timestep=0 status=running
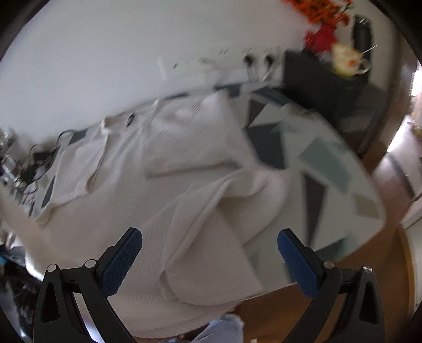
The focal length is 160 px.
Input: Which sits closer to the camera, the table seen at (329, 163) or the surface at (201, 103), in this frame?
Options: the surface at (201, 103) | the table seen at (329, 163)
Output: the table seen at (329, 163)
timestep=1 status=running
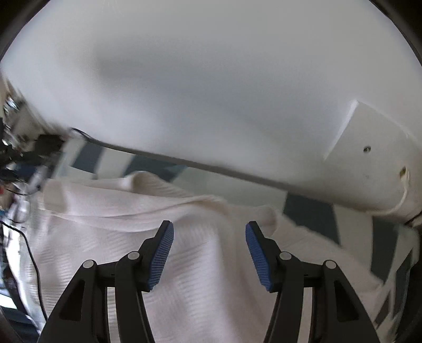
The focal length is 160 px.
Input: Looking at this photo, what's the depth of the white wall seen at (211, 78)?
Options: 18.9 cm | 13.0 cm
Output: 13.0 cm
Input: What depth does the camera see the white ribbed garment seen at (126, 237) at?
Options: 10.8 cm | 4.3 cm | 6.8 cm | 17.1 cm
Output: 17.1 cm
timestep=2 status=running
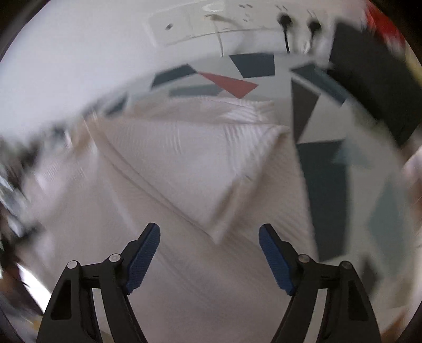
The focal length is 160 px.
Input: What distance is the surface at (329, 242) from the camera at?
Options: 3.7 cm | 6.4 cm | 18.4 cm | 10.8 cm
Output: 10.8 cm
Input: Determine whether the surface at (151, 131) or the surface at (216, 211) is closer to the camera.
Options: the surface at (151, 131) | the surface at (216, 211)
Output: the surface at (216, 211)
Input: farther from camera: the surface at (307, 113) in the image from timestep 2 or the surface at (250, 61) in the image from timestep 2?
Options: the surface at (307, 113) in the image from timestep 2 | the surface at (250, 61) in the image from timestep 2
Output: the surface at (250, 61) in the image from timestep 2
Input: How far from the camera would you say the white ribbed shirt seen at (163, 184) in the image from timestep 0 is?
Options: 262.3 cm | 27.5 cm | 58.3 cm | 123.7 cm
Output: 27.5 cm
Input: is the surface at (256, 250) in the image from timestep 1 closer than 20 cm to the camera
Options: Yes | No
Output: Yes
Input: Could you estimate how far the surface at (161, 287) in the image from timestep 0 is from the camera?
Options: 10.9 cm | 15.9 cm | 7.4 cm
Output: 15.9 cm
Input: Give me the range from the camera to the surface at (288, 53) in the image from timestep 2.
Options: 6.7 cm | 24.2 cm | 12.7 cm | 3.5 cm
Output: 24.2 cm
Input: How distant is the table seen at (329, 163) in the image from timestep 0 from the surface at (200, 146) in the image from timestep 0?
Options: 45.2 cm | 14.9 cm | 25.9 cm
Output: 25.9 cm
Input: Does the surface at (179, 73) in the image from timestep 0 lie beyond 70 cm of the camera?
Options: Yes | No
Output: No
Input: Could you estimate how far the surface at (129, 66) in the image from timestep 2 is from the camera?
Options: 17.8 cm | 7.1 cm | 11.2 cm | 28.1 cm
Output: 28.1 cm
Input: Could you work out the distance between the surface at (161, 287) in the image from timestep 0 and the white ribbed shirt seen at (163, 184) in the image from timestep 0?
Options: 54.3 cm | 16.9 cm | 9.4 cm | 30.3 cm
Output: 16.9 cm
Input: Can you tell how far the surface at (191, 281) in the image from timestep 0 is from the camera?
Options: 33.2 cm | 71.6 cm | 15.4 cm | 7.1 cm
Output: 15.4 cm
